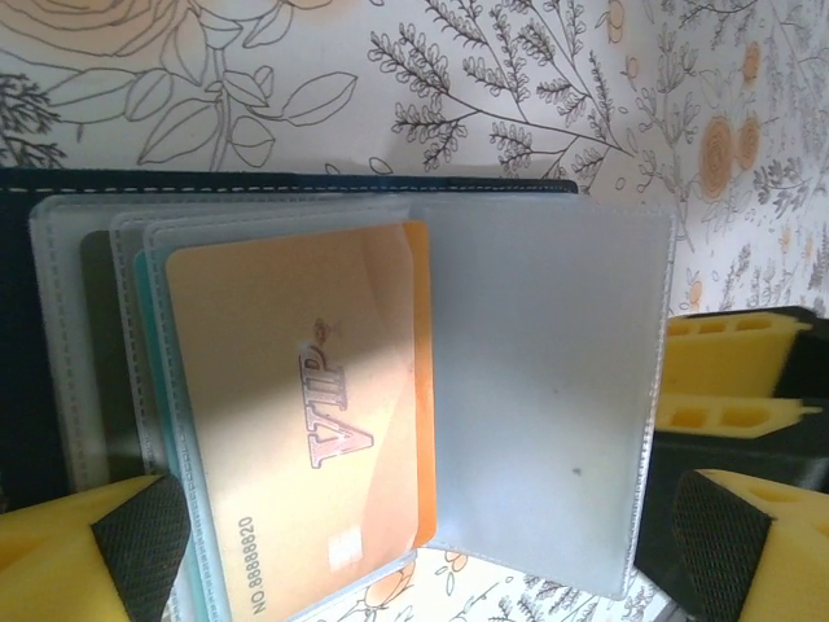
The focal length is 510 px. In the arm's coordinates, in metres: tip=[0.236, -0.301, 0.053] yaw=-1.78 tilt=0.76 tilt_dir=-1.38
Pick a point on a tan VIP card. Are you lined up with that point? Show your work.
Tan VIP card: at (305, 403)
Going straight down, the gripper lands at: (356, 453)
Error right in the picture ≈ -0.013 m
Error up in the picture ≈ 0.016 m
Picture right, in the arm's axes = (cos(yaw), sin(yaw)) = (cos(-1.78), sin(-1.78)) = (-0.208, -0.978)
Picture up, in the arm's axes = (-sin(yaw), cos(yaw)) = (0.978, -0.208)
Move = error right * picture right + error up * picture up = -0.013 * (-0.208, -0.978) + 0.016 * (0.978, -0.208) = (0.018, 0.009) m
Goal = tip + move = (0.236, -0.301) + (0.018, 0.009) = (0.254, -0.292) m
Length of the move = sqrt(0.018^2 + 0.009^2) = 0.02012 m
Lined up (within 0.02 m)? 0.02012 >= 0.02, so no
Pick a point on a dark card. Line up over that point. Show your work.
Dark card: at (97, 336)
Going straight down, the gripper lands at: (356, 453)
Error right in the picture ≈ -0.045 m
Error up in the picture ≈ 0.033 m
Picture right, in the arm's axes = (cos(yaw), sin(yaw)) = (cos(-1.78), sin(-1.78)) = (-0.208, -0.978)
Picture up, in the arm's axes = (-sin(yaw), cos(yaw)) = (0.978, -0.208)
Move = error right * picture right + error up * picture up = -0.045 * (-0.208, -0.978) + 0.033 * (0.978, -0.208) = (0.042, 0.037) m
Goal = tip + move = (0.236, -0.301) + (0.042, 0.037) = (0.278, -0.264) m
Length of the move = sqrt(0.042^2 + 0.037^2) = 0.056 m
Lined up before moving (within 0.02 m)? 0.056 >= 0.02, so no
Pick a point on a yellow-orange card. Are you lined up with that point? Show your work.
Yellow-orange card: at (417, 376)
Going straight down, the gripper lands at: (356, 453)
Error right in the picture ≈ 0.017 m
Error up in the picture ≈ 0.014 m
Picture right, in the arm's axes = (cos(yaw), sin(yaw)) = (cos(-1.78), sin(-1.78)) = (-0.208, -0.978)
Picture up, in the arm's axes = (-sin(yaw), cos(yaw)) = (0.978, -0.208)
Move = error right * picture right + error up * picture up = 0.017 * (-0.208, -0.978) + 0.014 * (0.978, -0.208) = (0.010, -0.020) m
Goal = tip + move = (0.236, -0.301) + (0.010, -0.020) = (0.246, -0.321) m
Length of the move = sqrt(0.010^2 + (-0.020)^2) = 0.022 m
Lined up (within 0.02 m)? 0.022 >= 0.02, so no
